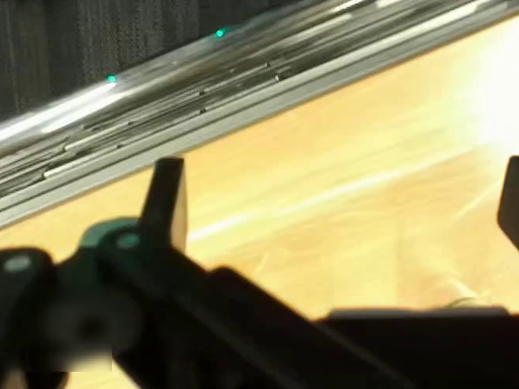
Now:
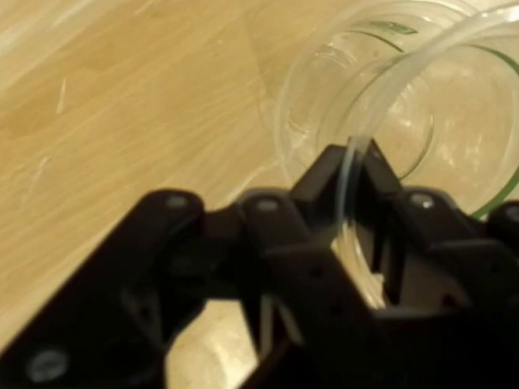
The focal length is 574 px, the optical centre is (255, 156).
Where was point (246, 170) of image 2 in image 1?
hidden
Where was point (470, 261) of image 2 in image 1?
on the gripper
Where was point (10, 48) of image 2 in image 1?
[238, 224]
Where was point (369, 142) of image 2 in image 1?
moved
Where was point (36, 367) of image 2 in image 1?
on the gripper
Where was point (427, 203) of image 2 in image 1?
on the gripper
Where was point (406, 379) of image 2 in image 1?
on the gripper
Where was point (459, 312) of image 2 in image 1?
on the gripper
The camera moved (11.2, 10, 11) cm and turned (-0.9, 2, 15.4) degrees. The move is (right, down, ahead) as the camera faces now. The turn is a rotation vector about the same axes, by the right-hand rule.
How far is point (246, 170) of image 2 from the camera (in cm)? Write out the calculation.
In image 1: hidden, so can't triangulate
Depth ≈ 32.7 cm
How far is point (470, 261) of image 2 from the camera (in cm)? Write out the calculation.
In image 1: it moves with the camera, so can't triangulate
Depth ≈ 9.9 cm
